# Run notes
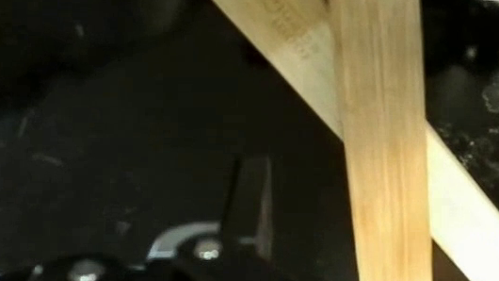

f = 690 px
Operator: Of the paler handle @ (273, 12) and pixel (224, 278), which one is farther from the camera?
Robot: paler handle @ (273, 12)
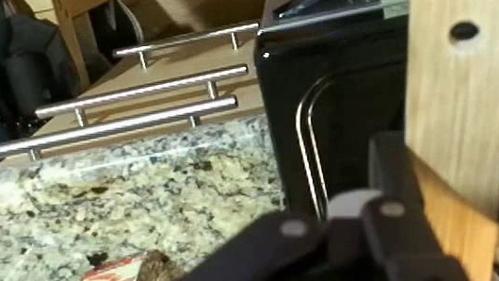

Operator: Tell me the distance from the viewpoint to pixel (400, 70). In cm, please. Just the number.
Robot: 38.6
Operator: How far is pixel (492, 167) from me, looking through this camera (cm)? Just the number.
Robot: 15.8
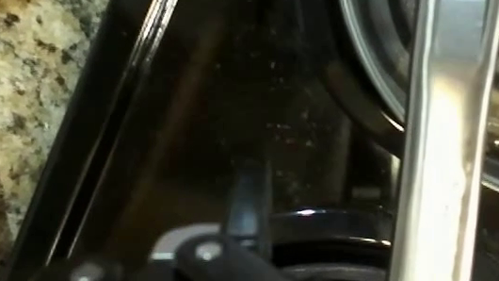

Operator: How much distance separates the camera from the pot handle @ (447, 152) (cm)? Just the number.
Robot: 17.4
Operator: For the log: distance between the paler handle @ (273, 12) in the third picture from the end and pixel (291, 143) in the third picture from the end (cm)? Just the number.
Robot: 4.5
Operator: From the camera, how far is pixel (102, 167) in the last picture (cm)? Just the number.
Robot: 30.9
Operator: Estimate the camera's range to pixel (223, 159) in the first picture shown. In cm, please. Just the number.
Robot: 22.2
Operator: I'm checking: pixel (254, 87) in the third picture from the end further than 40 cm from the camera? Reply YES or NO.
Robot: NO.
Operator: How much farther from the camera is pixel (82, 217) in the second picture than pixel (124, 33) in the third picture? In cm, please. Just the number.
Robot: 20.4
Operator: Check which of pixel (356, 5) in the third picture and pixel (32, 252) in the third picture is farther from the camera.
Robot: pixel (32, 252) in the third picture
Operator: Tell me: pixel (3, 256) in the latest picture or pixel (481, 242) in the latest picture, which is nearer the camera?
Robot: pixel (481, 242) in the latest picture
